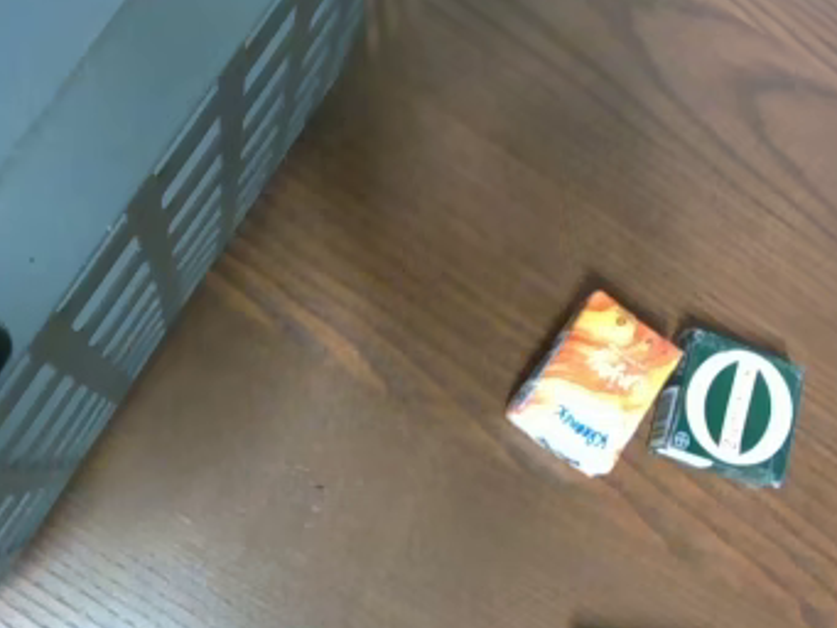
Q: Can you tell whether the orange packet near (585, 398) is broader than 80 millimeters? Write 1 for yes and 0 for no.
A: 0
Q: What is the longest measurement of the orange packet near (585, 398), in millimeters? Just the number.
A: 75
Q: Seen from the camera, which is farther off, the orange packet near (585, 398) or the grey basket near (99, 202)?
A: orange packet
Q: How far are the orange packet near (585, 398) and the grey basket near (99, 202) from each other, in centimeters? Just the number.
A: 24.8
